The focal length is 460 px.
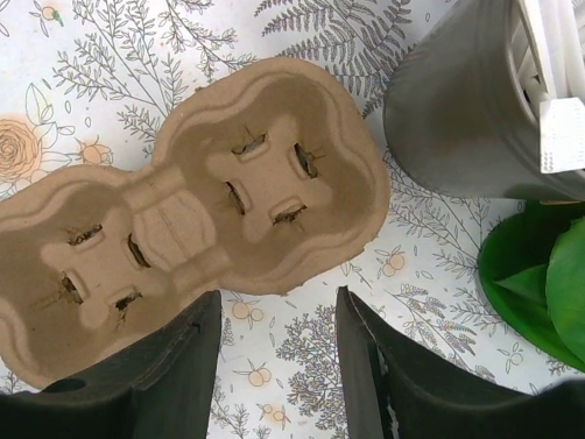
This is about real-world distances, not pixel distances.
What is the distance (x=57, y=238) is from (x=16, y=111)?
0.10 m

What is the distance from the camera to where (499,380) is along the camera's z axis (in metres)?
0.31

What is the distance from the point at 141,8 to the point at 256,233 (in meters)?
0.16

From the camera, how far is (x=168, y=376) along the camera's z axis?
0.269 ft

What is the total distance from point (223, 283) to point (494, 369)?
0.20m

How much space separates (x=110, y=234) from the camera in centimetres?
26.2

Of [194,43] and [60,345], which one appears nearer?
[60,345]

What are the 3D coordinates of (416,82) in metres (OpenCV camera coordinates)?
(0.062, -0.068, 0.233)

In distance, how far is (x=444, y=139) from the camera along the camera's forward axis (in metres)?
0.21

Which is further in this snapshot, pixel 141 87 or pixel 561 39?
pixel 141 87

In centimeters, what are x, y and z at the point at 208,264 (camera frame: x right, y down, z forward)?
(-4.2, 2.3, 22.8)

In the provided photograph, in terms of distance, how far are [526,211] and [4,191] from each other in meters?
0.33

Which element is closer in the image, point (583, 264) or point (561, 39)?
point (561, 39)

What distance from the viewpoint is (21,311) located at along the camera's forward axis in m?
0.23

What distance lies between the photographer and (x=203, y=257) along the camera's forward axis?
0.23m

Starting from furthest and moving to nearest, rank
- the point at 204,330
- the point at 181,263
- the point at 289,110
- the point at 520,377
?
the point at 520,377
the point at 289,110
the point at 181,263
the point at 204,330

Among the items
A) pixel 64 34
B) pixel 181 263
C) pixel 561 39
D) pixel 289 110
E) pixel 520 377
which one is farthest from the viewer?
pixel 520 377

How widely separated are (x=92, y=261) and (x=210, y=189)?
0.277 ft

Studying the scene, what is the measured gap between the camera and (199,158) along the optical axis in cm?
24.6

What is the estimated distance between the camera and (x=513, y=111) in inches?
5.73

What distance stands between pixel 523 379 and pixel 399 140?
0.604 ft

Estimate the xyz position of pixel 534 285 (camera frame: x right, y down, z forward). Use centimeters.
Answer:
(13.3, 3.7, 25.2)

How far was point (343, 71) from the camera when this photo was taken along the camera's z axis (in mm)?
291
